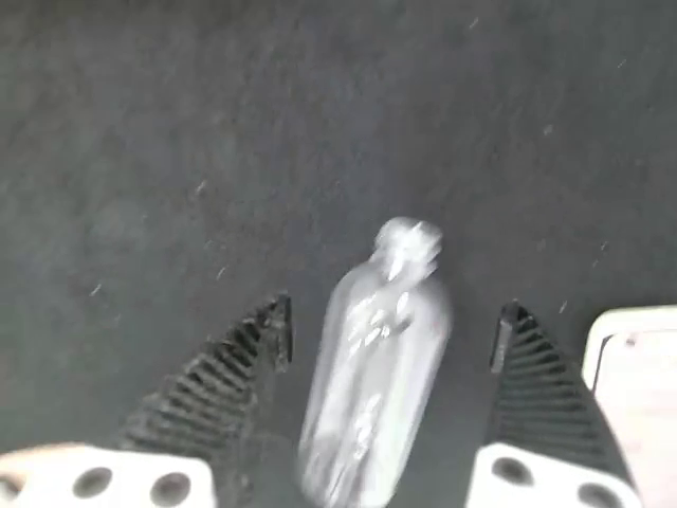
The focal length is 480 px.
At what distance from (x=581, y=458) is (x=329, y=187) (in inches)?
4.64

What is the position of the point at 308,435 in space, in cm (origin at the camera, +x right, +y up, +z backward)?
(-1.1, -8.4, -21.7)

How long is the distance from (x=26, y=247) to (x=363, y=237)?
0.125m

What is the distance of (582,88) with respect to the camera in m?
0.161

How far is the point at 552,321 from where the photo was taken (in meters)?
0.195

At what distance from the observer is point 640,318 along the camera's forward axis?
192mm

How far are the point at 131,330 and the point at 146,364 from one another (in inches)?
0.66

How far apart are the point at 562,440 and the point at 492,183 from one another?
0.109 meters

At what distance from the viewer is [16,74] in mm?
156

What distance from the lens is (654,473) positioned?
22.2 centimetres

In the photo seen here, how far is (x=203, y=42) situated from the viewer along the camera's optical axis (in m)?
0.154

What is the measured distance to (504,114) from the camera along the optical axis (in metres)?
0.164

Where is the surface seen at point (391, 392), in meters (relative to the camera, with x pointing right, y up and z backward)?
(0.025, -0.060, -0.200)

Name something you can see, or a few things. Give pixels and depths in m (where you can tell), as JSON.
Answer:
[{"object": "counter", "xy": [127, 127], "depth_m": 0.163}, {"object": "clear bottle", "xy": [371, 391]}]

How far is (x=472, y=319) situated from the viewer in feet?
0.638
